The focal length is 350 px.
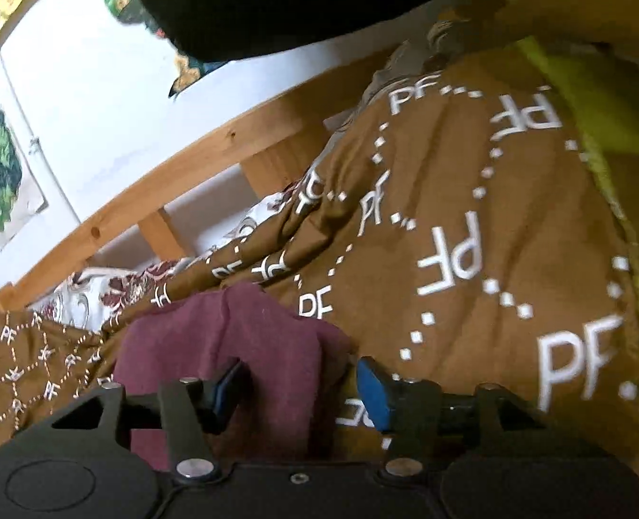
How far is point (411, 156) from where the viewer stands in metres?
0.17

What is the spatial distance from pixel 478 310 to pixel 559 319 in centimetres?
2.9

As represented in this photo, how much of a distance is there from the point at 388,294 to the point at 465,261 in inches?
1.71

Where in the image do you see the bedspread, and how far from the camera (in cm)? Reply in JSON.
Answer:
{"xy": [486, 237], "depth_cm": 12.2}

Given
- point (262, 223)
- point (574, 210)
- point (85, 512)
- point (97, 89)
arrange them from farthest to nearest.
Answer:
point (97, 89) > point (262, 223) > point (574, 210) > point (85, 512)

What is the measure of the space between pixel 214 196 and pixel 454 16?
39.5 centimetres

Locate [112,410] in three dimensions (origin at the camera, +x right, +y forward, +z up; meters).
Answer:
(-0.048, 0.068, -0.035)

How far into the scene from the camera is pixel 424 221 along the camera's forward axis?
6.00 inches

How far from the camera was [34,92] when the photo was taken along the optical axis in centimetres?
44.9

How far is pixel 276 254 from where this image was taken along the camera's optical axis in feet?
0.81

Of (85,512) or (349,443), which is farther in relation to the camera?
(349,443)

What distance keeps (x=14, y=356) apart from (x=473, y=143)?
645 mm

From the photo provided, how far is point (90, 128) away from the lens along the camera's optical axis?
484 millimetres

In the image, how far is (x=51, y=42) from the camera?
0.41m

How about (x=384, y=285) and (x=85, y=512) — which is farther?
(x=384, y=285)

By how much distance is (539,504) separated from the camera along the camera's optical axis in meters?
0.04

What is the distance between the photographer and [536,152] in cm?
12.0

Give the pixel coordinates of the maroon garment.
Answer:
(239,332)

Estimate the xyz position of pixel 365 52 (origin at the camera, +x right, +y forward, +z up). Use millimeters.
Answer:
(58, 376, 251)
